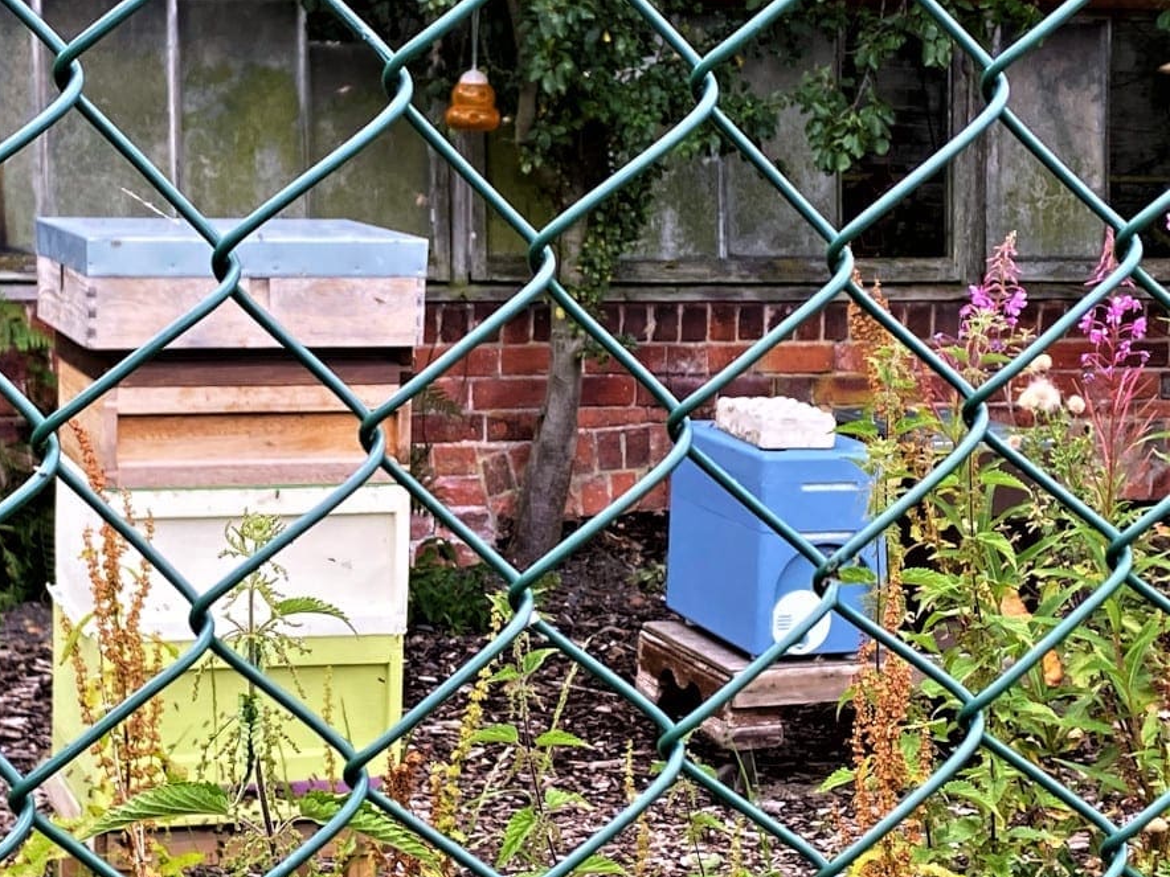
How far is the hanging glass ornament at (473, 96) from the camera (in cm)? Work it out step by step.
Endpoints: (473, 68), (473, 131)
Real span ≈ 19.9 cm
Span in pixels = 131 − 68 = 63 px
Focal length ≈ 1870 px
Distance = focal length × real span / span in pixels = 1870 × 19.9 / 63 = 590.7 cm
